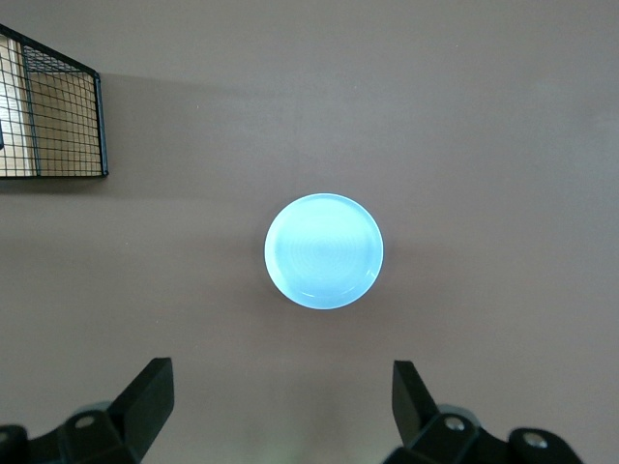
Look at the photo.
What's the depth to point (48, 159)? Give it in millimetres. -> 511mm, roughly.
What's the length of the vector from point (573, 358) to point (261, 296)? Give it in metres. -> It's about 0.536m.
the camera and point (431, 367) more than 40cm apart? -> yes
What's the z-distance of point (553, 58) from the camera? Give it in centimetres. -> It's about 54.5cm away.
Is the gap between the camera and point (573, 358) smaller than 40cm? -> no
